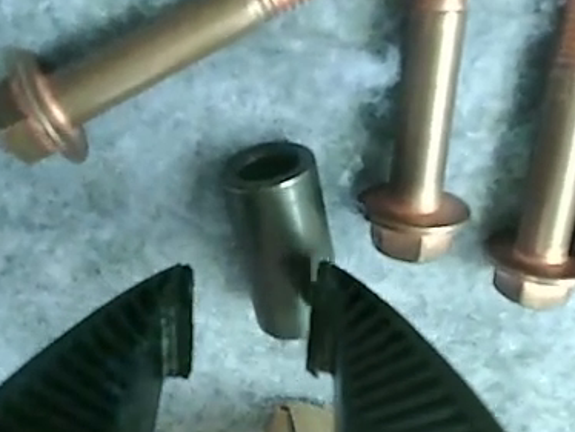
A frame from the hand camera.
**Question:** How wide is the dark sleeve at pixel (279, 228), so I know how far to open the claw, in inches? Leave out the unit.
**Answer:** 0.7

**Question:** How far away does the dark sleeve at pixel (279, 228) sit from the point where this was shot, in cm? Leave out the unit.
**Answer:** 12.1

